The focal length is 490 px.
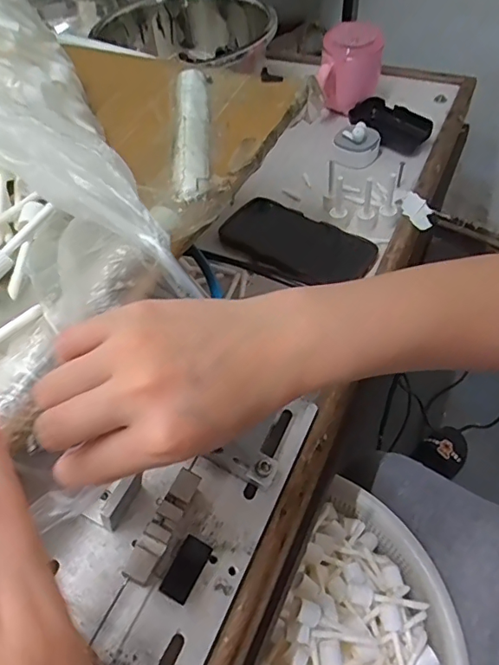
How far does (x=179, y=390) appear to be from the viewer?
196 mm

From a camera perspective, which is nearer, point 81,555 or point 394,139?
point 81,555

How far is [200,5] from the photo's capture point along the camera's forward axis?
705 millimetres

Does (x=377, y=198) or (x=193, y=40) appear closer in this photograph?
(x=377, y=198)

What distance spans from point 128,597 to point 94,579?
0.024m

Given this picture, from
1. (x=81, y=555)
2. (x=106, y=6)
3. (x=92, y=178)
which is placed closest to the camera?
(x=92, y=178)

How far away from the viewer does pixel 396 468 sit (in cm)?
59.7

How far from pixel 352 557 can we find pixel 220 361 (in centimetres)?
39.5

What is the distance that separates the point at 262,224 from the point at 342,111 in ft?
0.891

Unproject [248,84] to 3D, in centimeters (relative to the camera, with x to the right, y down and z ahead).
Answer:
(-0.1, -22.3, 44.0)

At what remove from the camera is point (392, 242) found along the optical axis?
540 millimetres

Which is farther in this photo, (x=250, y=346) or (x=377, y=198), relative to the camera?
(x=377, y=198)

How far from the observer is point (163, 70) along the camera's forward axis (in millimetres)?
477

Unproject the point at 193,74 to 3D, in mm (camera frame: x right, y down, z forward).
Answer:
(-50, -232, 441)

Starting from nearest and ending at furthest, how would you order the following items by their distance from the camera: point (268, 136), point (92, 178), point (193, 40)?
point (92, 178) → point (268, 136) → point (193, 40)

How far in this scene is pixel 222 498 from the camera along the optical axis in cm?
34.8

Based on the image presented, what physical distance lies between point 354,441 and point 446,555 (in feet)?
0.625

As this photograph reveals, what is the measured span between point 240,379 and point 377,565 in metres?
0.393

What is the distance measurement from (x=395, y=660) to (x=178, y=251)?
420 mm

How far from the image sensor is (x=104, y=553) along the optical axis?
1.036 feet

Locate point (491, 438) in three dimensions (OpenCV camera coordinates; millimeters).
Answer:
(573, 251, 1158)

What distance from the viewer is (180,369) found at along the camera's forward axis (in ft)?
0.653

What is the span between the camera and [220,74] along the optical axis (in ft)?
1.491
